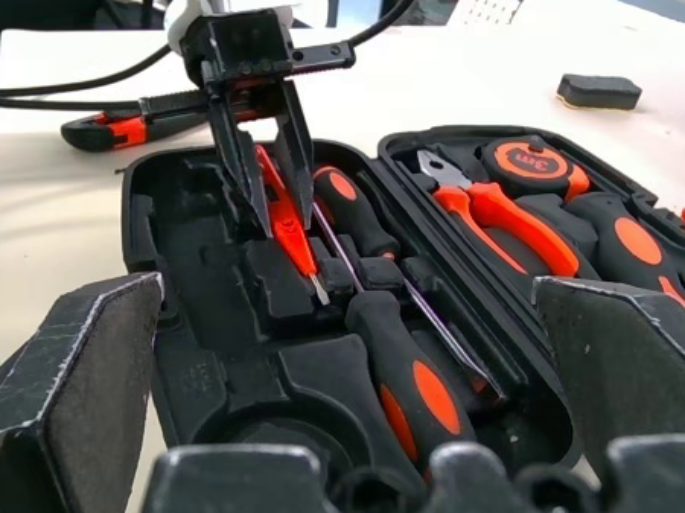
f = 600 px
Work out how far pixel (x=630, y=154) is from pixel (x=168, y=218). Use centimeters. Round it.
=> 38 centimeters
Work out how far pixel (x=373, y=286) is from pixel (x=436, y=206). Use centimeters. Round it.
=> 7 centimeters
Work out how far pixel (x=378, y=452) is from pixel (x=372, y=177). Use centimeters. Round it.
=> 19 centimeters
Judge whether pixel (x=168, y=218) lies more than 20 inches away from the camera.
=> nope
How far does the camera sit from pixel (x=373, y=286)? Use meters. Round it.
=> 0.27 meters
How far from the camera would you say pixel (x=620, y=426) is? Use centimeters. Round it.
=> 8 centimeters
